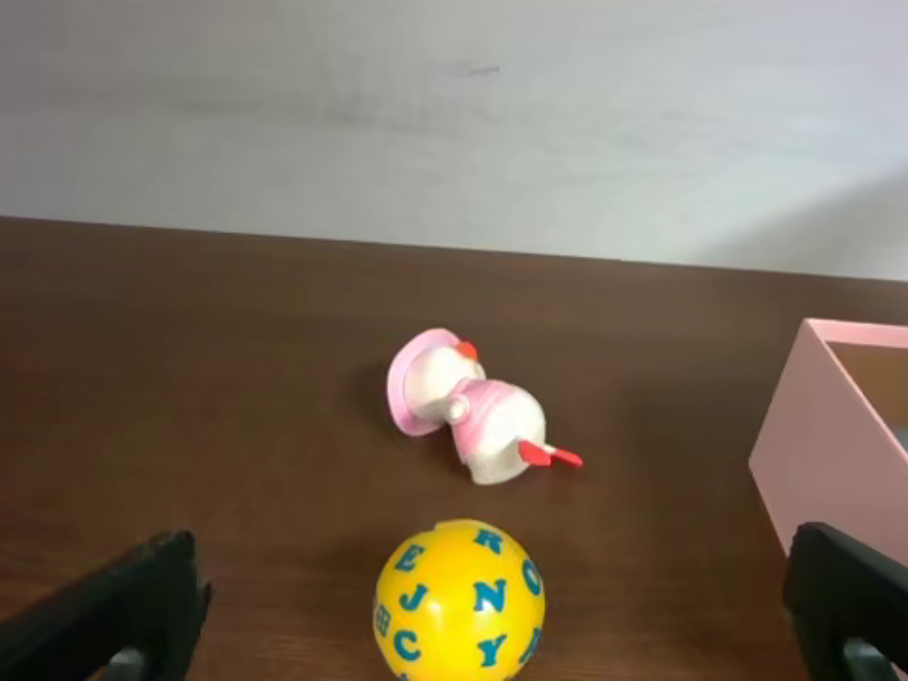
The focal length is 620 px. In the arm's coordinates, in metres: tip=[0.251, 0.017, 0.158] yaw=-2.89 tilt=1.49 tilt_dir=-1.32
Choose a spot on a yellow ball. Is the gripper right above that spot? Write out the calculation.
Yellow ball: pixel (458, 602)
Spot straight below the gripper: below the image
Gap right in the image ≈ -0.006 m
Gap up in the image ≈ 0.077 m
Image right, in the arm's axes = (cos(yaw), sin(yaw)) = (cos(-2.89), sin(-2.89)) = (-0.969, -0.249)
Image up, in the arm's axes = (-sin(yaw), cos(yaw)) = (0.249, -0.969)
Move = gap right × image right + gap up × image up = -0.006 × (-0.969, -0.249) + 0.077 × (0.249, -0.969) = (0.025, -0.073) m
Target = tip + move = (0.251, 0.017) + (0.025, -0.073) = (0.276, -0.056) m
Distance to move = √(0.025² + (-0.073)²) = 0.077 m
Lined up (within 0.02 m)? 0.077 ≥ 0.02, so no
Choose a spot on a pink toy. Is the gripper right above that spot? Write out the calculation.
Pink toy: pixel (443, 390)
Spot straight below the gripper: below the image
Gap right in the image ≈ -0.024 m
Gap up in the image ≈ 0.221 m
Image right, in the arm's axes = (cos(yaw), sin(yaw)) = (cos(-2.89), sin(-2.89)) = (-0.969, -0.249)
Image up, in the arm's axes = (-sin(yaw), cos(yaw)) = (0.249, -0.969)
Move = gap right × image right + gap up × image up = -0.024 × (-0.969, -0.249) + 0.221 × (0.249, -0.969) = (0.078, -0.208) m
Target = tip + move = (0.251, 0.017) + (0.078, -0.208) = (0.329, -0.191) m
Distance to move = √(0.078² + (-0.208)²) = 0.222 m
Lined up (within 0.02 m)? 0.222 ≥ 0.02, so no
